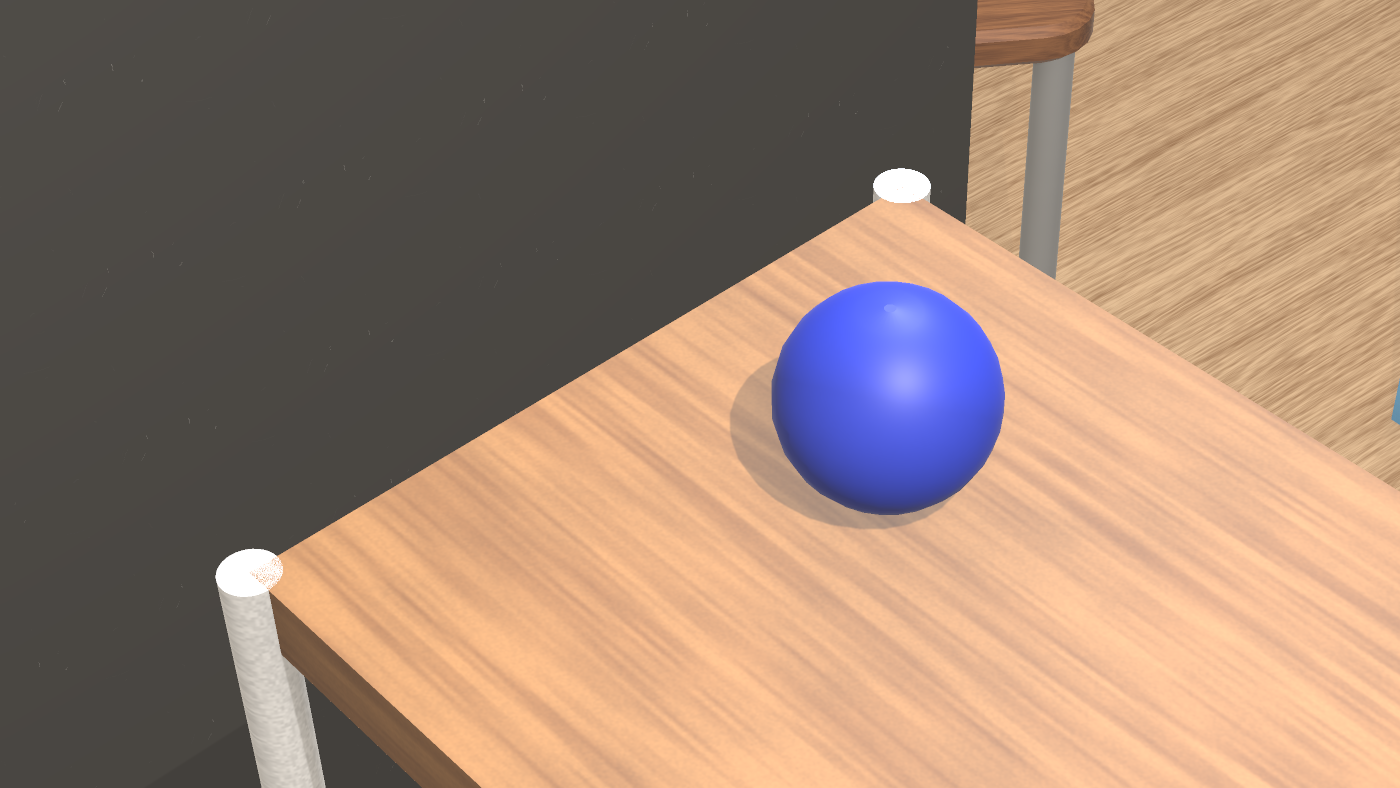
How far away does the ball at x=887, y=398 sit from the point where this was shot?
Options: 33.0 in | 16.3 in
16.3 in
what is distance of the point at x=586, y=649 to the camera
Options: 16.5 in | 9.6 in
16.5 in
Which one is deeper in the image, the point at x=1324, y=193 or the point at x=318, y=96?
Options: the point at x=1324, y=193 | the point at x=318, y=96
the point at x=1324, y=193
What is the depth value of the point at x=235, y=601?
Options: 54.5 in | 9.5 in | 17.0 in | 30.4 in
17.0 in
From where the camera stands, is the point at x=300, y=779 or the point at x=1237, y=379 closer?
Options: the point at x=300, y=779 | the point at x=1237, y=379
the point at x=300, y=779
